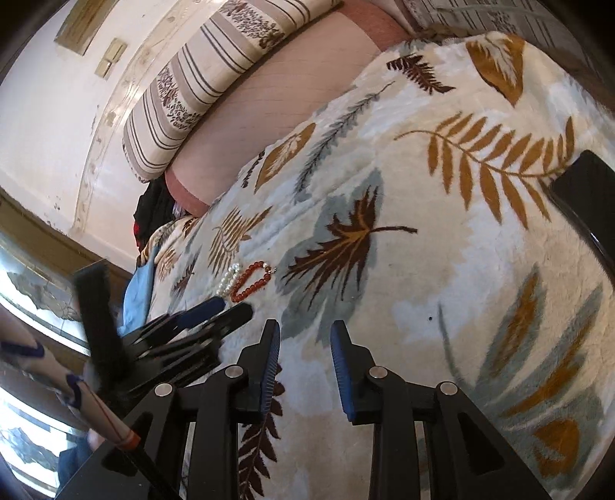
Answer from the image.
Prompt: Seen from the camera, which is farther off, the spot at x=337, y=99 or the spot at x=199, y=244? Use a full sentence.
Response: From the camera's viewpoint, the farther of the spot at x=337, y=99 and the spot at x=199, y=244 is the spot at x=199, y=244.

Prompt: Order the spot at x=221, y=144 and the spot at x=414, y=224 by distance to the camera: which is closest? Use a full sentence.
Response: Between the spot at x=221, y=144 and the spot at x=414, y=224, the one closer to the camera is the spot at x=414, y=224.

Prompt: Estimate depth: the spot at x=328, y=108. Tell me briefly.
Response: The spot at x=328, y=108 sits 37.9 cm from the camera.

